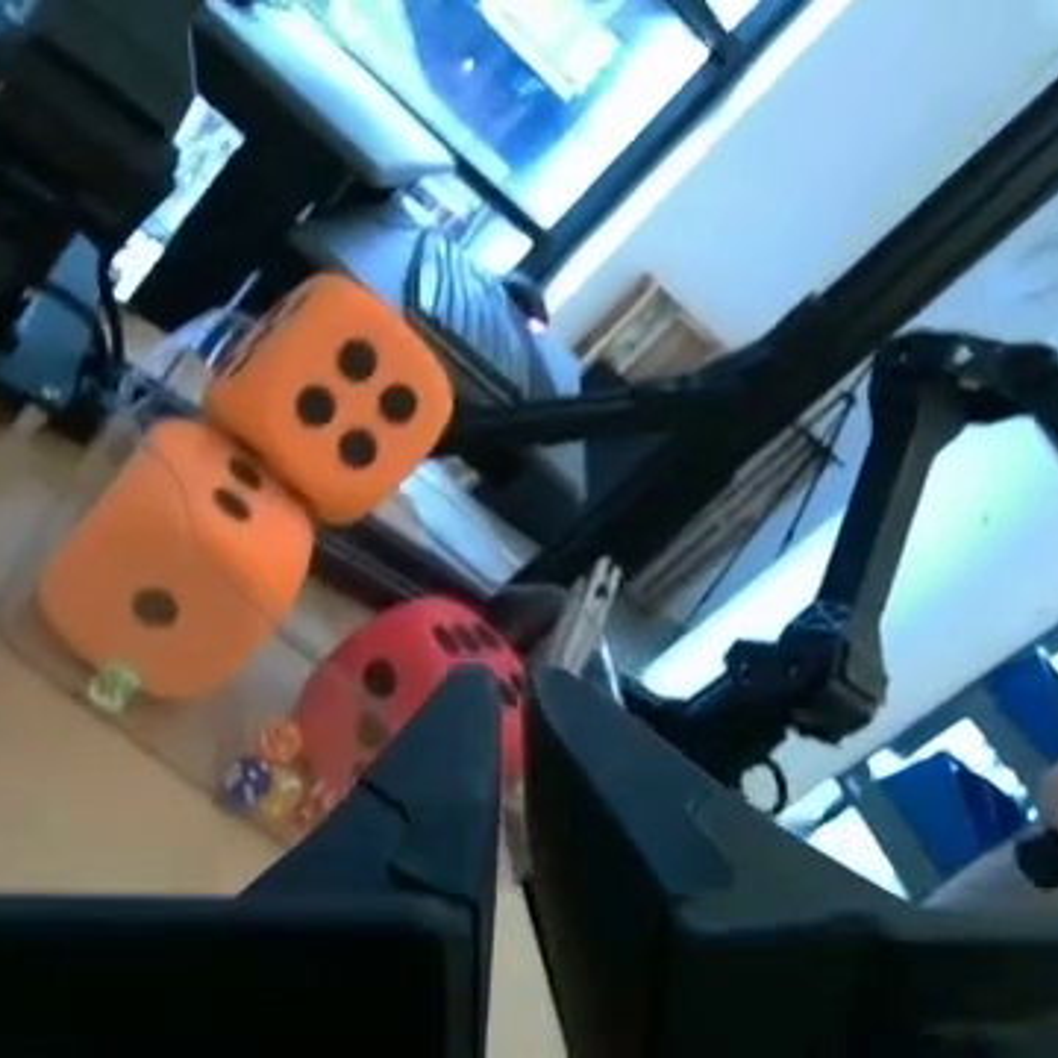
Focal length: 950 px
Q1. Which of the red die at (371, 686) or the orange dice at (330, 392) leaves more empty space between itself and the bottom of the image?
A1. The orange dice.

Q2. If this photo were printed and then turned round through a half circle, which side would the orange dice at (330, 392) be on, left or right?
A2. Right.

